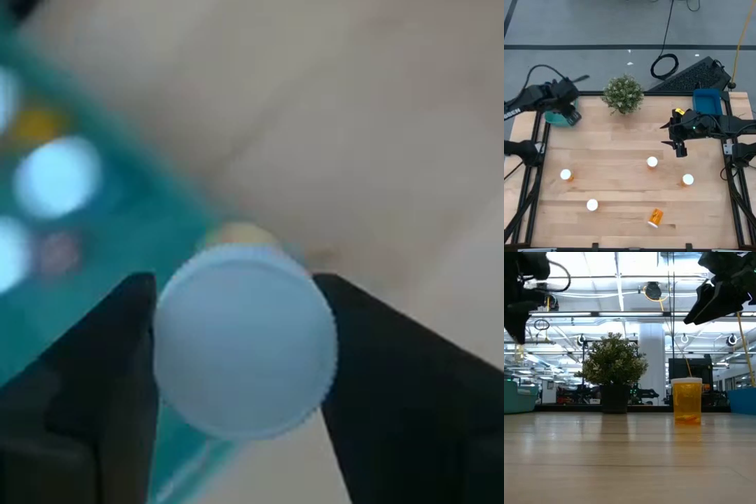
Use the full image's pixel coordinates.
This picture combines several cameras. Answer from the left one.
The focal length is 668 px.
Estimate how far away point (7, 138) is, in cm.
30.7
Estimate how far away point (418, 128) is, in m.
0.267
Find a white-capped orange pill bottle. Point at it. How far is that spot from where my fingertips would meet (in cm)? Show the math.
Where the fingertips would meet: pixel (239, 307), depth ≈ 11.0 cm
White-capped orange pill bottle: pixel (243, 344), depth ≈ 9.0 cm
Ahead = object depth - fingertip depth = 9.0 - 11.0 = -2.0 cm
Right of the fingertips ≈ -0.1 cm
Down from the fingertips ≈ 0.2 cm
Straight-line distance = sqrt(ahead^2 + right^2 + down^2) = sqrt((-2.0)^2 + (-0.1)^2 + 0.2^2) = 2.0 cm
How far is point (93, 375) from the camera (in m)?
0.071
